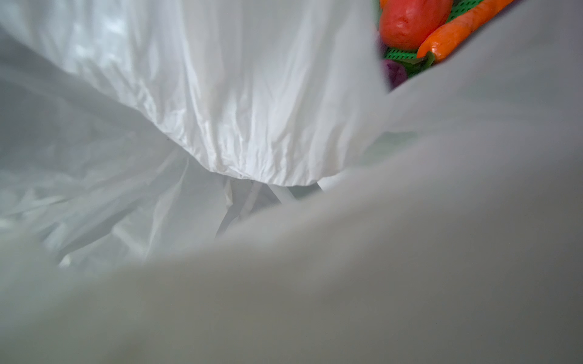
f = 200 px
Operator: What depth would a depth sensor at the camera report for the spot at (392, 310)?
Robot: Roughly 70mm
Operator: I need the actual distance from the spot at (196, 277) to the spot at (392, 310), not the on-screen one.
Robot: Roughly 76mm
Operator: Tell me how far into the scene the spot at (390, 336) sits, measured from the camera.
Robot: Roughly 70mm
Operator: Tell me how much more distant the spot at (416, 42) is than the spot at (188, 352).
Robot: Roughly 165mm
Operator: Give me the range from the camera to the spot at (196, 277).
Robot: Roughly 86mm
